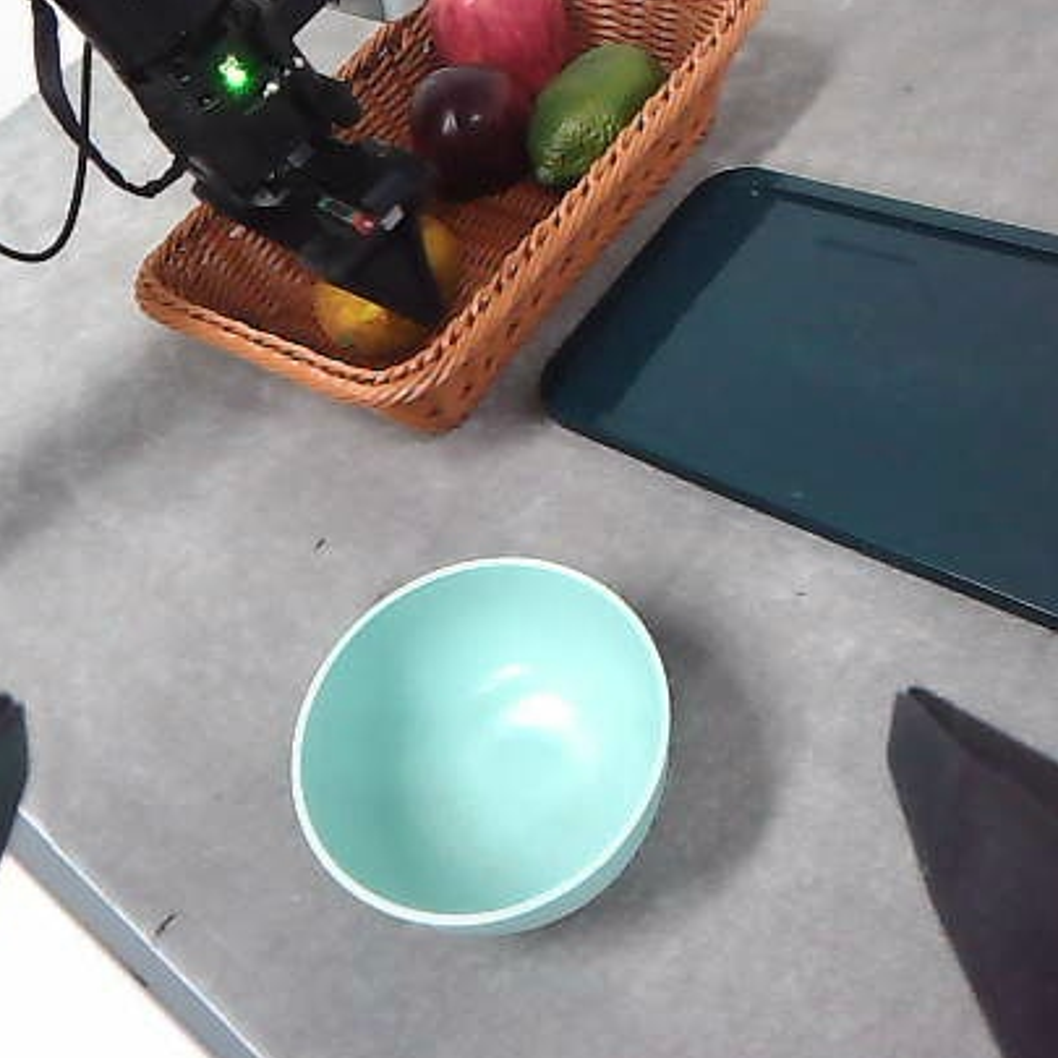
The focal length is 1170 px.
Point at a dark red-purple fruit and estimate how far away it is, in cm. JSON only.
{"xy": [471, 116], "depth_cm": 55.2}
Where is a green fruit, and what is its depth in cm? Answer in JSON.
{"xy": [591, 105], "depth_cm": 53.3}
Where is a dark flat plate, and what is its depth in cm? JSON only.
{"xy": [910, 395], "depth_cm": 45.0}
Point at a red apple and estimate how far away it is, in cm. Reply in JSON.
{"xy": [497, 3], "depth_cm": 57.8}
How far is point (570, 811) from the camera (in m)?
0.384
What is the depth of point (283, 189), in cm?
45.5
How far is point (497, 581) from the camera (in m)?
0.406
